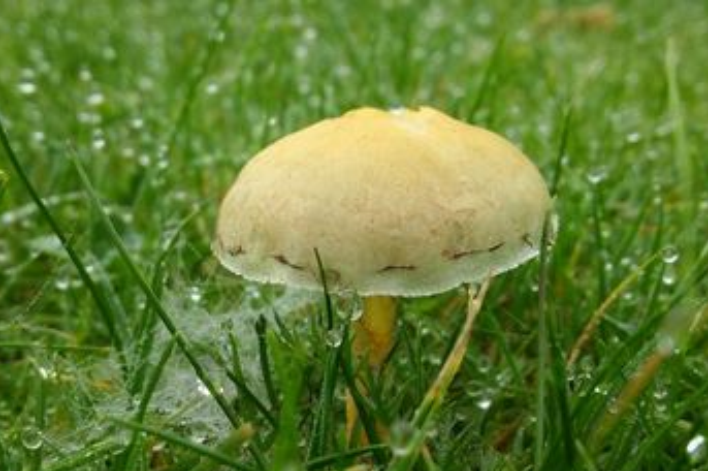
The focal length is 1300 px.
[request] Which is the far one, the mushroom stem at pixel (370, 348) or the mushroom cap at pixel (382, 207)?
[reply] The mushroom stem
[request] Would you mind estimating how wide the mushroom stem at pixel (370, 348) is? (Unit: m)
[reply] Approximately 0.005 meters
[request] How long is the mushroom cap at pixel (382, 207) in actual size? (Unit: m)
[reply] Approximately 0.037 meters
